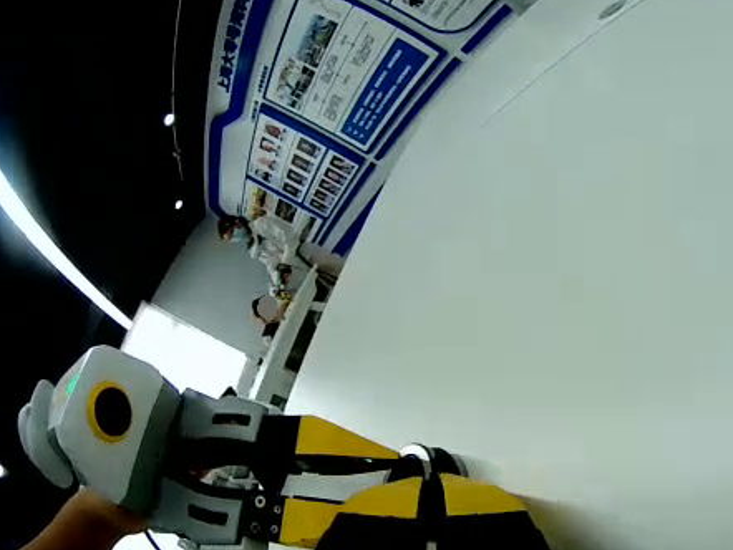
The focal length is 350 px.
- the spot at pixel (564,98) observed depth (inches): 8.4
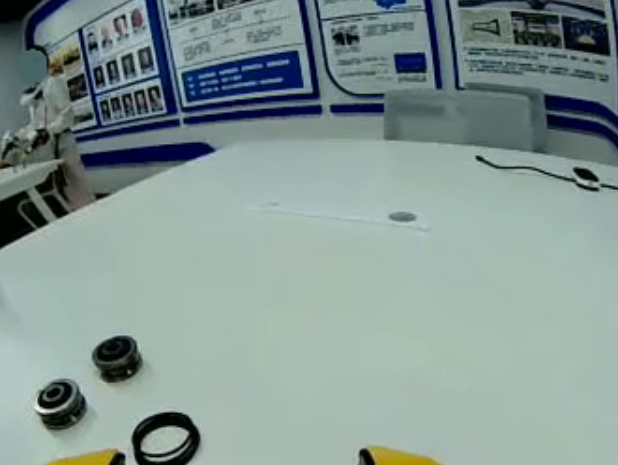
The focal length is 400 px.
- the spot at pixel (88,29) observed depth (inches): 111.9
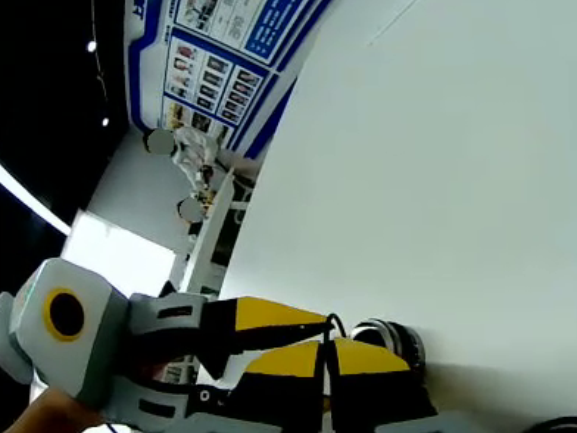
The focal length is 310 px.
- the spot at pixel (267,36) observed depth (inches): 90.0
